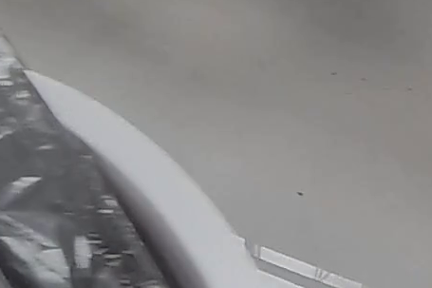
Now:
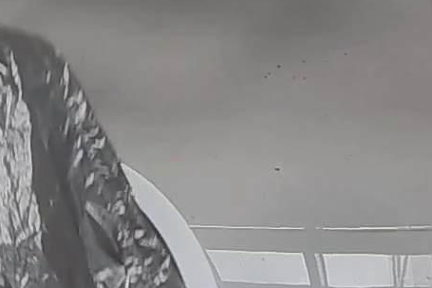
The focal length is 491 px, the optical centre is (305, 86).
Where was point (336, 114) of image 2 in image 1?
[382, 154]
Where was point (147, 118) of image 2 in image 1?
[167, 72]
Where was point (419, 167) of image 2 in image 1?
out of view
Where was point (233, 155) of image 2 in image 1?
[252, 156]
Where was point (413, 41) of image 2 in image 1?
out of view
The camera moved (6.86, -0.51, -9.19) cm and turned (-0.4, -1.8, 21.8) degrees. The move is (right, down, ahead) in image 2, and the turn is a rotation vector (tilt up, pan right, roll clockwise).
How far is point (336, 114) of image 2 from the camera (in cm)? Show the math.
Match in image 1: (382, 154)
Lens distortion: small
Without the rotation = (382, 154) rotated by (0.4, 1.8, -21.8) degrees = (417, 114)
Disparity in x = 417 - 336 = 81 px
Pixels from centre = 417 - 305 = 112 px
Depth = (focal length × move right - pixels from centre × move ahead) / disparity = (491 × 6.86 - 112 × (-9.19)) / 81 = (3368.26 - (-1029.28)) / 81 = 4397.54 / 81 = 54.3 cm
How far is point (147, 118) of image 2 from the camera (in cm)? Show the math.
Match in image 1: (167, 72)
Lens distortion: too large to triangulate
Depth ≈ 56.3 cm
